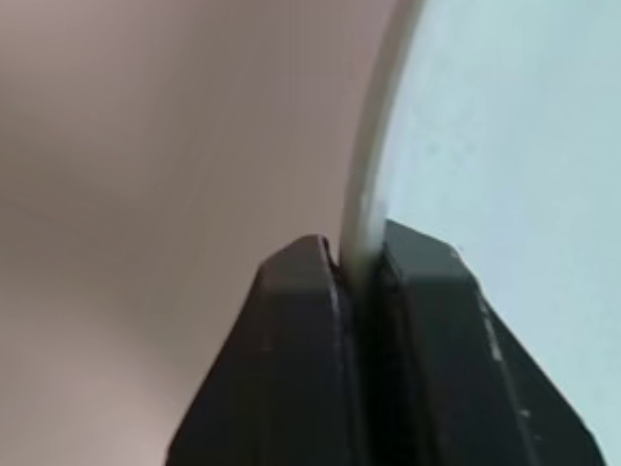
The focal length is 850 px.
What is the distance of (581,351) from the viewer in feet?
0.418

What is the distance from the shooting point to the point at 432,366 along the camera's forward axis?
70mm

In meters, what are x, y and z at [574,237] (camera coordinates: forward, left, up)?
(0.124, -0.038, -0.001)

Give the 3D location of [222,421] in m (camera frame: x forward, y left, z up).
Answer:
(0.067, 0.007, -0.015)

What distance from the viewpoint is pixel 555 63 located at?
0.119m

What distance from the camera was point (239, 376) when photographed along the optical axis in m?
0.069

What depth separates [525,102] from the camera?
4.61 inches

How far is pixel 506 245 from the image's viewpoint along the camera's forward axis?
0.387 ft

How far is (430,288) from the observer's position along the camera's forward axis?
0.077 m

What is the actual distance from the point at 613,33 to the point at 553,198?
2.6 centimetres

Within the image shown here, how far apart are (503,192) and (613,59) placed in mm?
28

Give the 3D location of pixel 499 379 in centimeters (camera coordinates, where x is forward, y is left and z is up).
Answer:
(7.0, -1.5, -1.2)

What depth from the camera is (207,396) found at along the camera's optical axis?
6.8 centimetres

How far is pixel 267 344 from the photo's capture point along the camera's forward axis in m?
0.071
